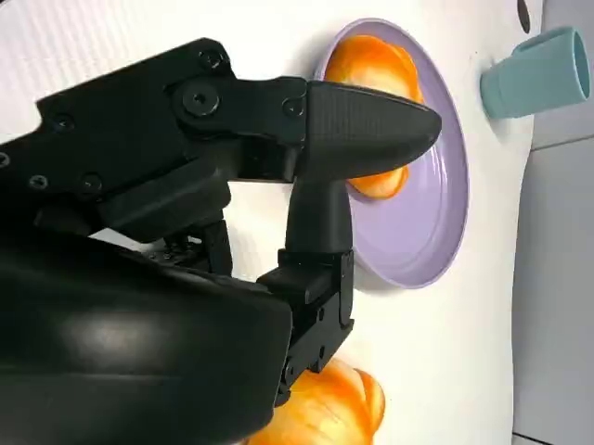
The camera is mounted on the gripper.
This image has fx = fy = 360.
the surface at (404, 84) distance from lens: 27.5 centimetres
the surface at (249, 275) distance from lens: 21.6 centimetres
sensor-to-surface at (238, 273) distance: 21.1 centimetres
